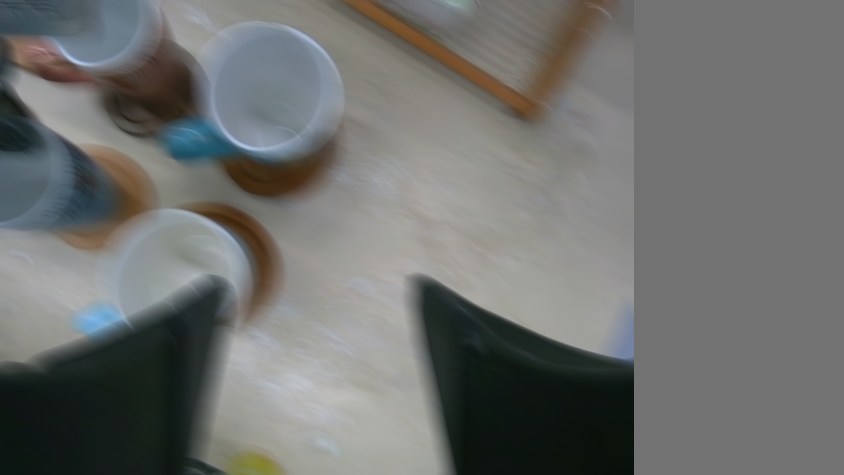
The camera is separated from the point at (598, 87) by 37.3 cm.
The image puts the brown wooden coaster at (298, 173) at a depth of 34.5 cm.
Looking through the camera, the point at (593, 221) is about 37.3 cm away.
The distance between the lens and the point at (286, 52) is 25.7 cm.
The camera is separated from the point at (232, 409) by 34.8 cm.
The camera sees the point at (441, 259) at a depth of 36.1 cm.
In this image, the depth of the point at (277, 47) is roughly 25.4 cm.
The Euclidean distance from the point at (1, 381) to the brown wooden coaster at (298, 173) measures 30.9 cm.
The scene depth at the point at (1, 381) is 4.6 cm.
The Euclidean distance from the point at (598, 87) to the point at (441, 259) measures 23.0 cm.
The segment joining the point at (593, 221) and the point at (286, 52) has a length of 32.6 cm.
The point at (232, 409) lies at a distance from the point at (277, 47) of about 29.8 cm.
